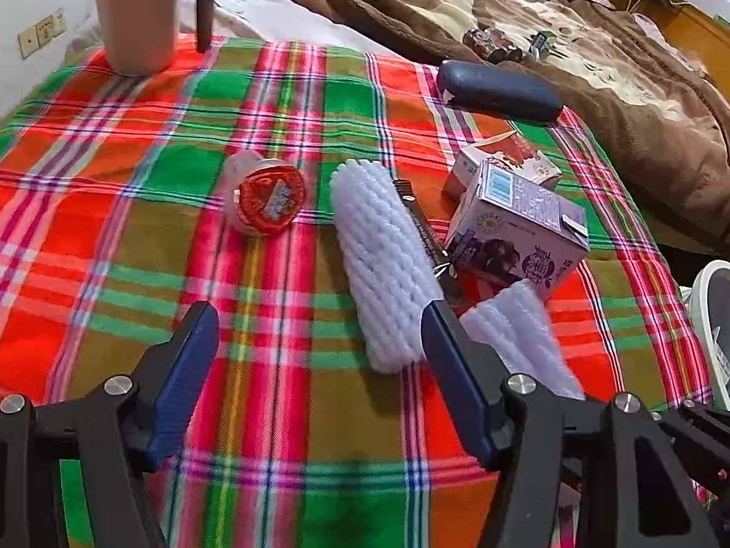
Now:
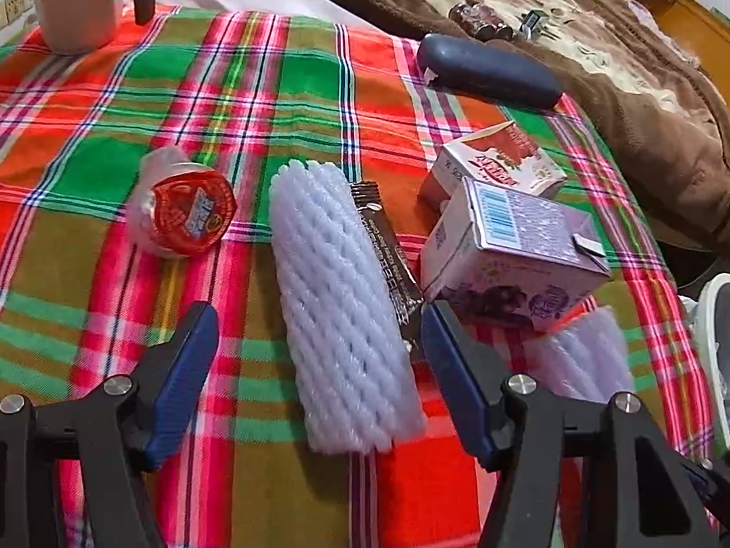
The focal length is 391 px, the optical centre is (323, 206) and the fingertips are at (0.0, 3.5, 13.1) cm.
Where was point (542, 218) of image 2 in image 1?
[536, 197]
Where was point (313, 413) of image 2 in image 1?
[374, 339]
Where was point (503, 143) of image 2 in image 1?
[508, 148]
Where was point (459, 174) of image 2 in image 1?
[473, 170]
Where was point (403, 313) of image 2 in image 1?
[436, 271]
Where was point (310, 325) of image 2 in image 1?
[369, 275]
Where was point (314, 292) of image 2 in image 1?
[370, 252]
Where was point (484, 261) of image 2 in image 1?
[482, 211]
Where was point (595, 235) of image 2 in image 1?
[585, 221]
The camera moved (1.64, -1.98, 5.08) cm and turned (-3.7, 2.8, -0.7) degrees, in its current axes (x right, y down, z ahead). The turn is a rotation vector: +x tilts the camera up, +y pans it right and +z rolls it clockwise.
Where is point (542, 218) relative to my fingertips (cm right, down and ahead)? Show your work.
In image 1: (536, 197)
Lens distortion: significant, but it mostly cancels in the depth
With the camera's turn undone = (536, 197) rotated by (3.7, -2.8, 0.7) degrees = (513, 175)
Shift in y = 175 - 218 = -43 px
Pixels from centre = 175 - 206 = -31 px
Depth = (focal length * move down - pixels from centre * move ahead) / shift = (391 * (-1.98) - (-31) * 5.08) / (-43) = (-774.18 - (-157.48)) / (-43) = -616.7 / (-43) = 14.3 cm
Right of the camera ~ 9.0 cm
Down from the camera ~ 0.5 cm
Offset = (right, down, depth) - fingertips = (9.0, 0.5, 14.3) - (0.0, 3.5, 13.1) = (9.0, -3.0, 1.2) cm
Would closing now pinch that exact spot? no
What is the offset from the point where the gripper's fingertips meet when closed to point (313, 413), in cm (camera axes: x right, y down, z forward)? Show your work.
In image 1: (374, 339)
Lens distortion: too large to triangulate
Depth by eye ~ 11.1 cm
Right of the camera ~ -0.3 cm
Down from the camera ~ 6.5 cm
Offset = (right, down, depth) - fingertips = (-0.3, 6.5, 11.1) - (0.0, 3.5, 13.1) = (-0.3, 3.0, -2.0) cm
Would closing now pinch that exact spot? no
